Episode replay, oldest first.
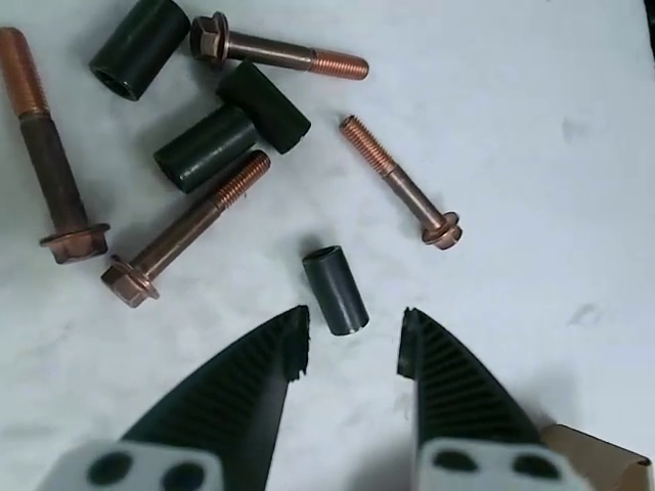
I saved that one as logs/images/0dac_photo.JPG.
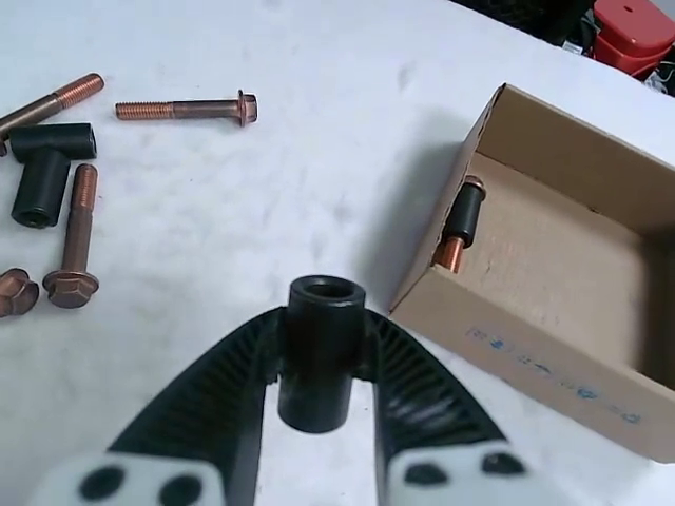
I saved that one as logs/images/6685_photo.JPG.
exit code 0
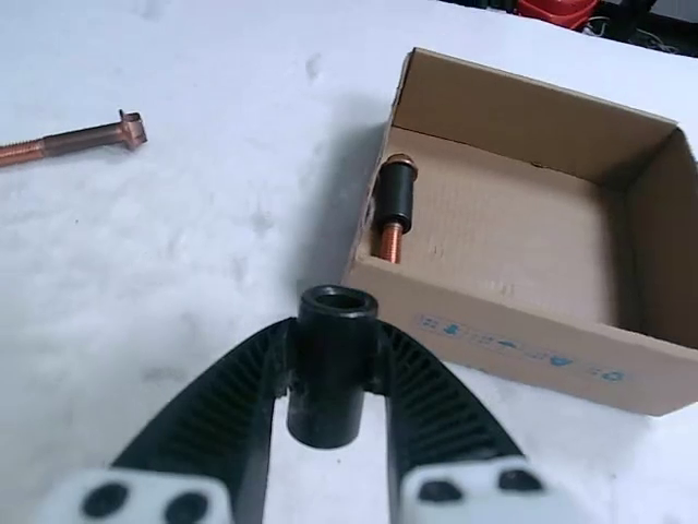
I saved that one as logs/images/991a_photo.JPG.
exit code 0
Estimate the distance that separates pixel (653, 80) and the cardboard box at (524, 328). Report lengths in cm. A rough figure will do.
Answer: ~28 cm
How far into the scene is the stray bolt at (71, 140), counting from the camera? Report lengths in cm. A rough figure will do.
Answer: ~22 cm
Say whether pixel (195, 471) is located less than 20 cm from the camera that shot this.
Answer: yes
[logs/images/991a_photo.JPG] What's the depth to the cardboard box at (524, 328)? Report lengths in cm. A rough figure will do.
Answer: ~17 cm
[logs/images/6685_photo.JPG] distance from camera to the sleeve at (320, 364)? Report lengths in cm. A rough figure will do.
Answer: ~12 cm
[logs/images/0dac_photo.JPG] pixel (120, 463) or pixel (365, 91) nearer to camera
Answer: pixel (120, 463)
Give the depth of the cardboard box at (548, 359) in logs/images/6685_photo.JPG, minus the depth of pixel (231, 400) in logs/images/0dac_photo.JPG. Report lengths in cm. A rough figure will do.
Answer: 9 cm
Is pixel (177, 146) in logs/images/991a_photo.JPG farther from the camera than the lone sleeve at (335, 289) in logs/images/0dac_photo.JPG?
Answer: yes
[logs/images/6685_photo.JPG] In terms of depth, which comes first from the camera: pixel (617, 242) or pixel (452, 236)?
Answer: pixel (452, 236)
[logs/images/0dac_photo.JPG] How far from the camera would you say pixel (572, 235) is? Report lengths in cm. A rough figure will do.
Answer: ~25 cm
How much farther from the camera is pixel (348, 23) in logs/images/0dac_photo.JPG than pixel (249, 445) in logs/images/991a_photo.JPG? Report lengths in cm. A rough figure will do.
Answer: 10 cm
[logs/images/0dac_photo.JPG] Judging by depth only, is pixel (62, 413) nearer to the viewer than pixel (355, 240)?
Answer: yes
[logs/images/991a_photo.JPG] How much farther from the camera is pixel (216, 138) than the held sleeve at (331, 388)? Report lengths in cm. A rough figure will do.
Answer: ~13 cm
